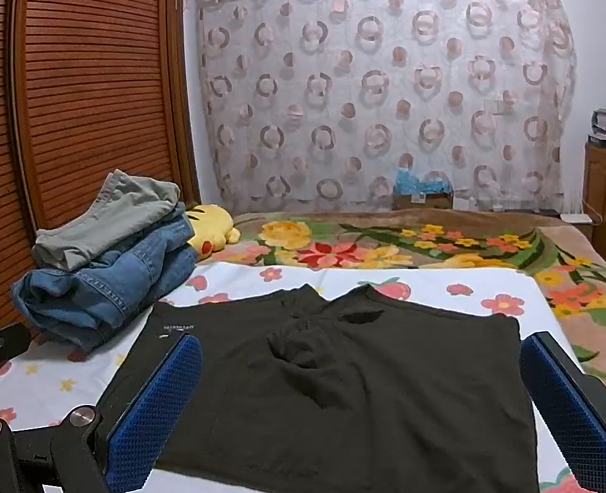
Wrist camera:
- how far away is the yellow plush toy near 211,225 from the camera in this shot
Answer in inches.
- Approximately 51.9in.
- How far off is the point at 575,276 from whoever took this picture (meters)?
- The camera is 0.858m from the point at 575,276.
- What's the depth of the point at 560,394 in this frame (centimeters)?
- 7.6cm or so.
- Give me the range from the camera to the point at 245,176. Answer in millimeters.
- It's roughly 2387mm from the lens.
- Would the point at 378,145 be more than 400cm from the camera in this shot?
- no
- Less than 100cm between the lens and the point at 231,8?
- no
